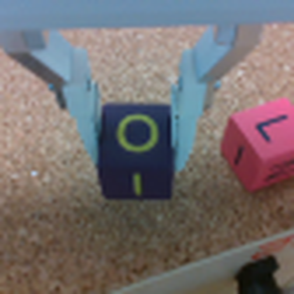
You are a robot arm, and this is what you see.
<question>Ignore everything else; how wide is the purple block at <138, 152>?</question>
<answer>3.3 cm</answer>
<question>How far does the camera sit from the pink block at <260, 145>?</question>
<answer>19.1 cm</answer>
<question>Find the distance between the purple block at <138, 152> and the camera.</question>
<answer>17.5 cm</answer>
